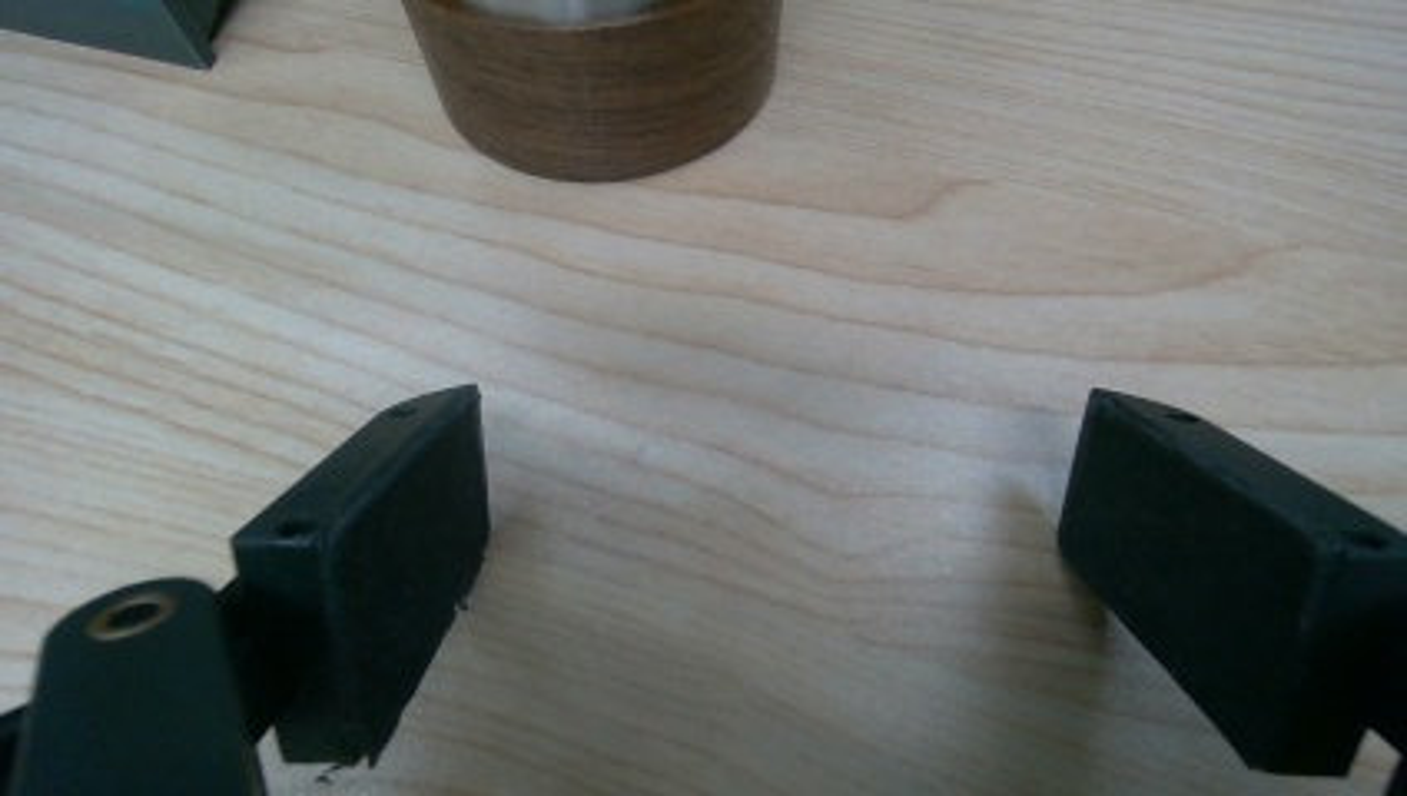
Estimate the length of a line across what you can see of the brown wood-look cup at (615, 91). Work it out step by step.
Physical span ≈ 6.0 cm
Opposite edges: (439, 91), (768, 91)
Span in the image = 768 − 439 = 329 px
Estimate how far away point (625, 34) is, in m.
0.108
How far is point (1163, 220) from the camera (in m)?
0.128
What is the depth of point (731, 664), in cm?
9.4
